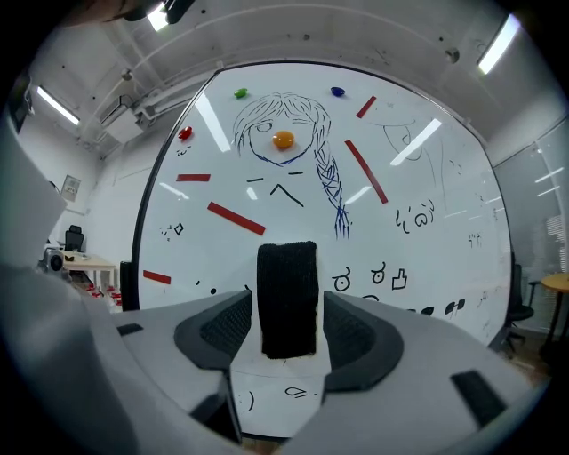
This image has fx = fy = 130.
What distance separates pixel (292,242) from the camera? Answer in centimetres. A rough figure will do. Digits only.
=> 14
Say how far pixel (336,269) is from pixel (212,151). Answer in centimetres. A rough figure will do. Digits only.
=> 24
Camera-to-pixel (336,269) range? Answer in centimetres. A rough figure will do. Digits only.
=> 14
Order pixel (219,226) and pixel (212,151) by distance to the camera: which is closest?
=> pixel (219,226)
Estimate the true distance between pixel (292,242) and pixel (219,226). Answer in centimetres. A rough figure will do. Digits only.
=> 9
